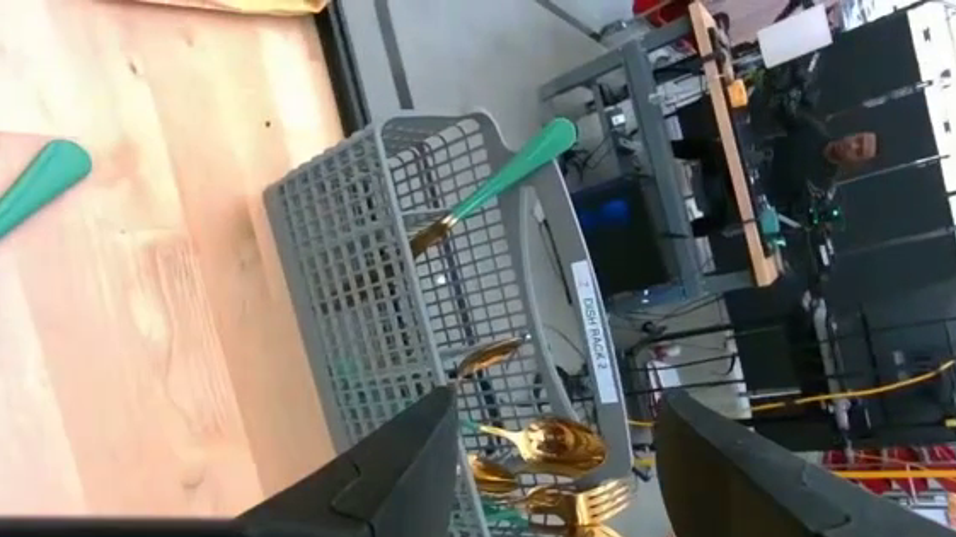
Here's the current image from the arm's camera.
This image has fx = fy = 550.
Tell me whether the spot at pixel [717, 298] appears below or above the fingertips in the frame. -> above
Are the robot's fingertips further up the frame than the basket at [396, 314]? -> no
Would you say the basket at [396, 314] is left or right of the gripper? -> left
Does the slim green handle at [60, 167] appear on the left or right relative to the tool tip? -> left
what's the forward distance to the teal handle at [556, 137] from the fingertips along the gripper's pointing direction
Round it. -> 28 centimetres
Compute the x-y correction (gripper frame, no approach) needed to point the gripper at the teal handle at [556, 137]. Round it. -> 2 centimetres to the right; 4 centimetres up
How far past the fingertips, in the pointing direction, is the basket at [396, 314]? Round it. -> 24 centimetres
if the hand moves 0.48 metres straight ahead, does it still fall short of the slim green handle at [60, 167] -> no
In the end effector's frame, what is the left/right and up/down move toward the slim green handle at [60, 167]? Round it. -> 27 centimetres to the left; 2 centimetres up
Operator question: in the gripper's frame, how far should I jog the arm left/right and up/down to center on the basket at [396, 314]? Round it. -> 8 centimetres to the left; 7 centimetres down
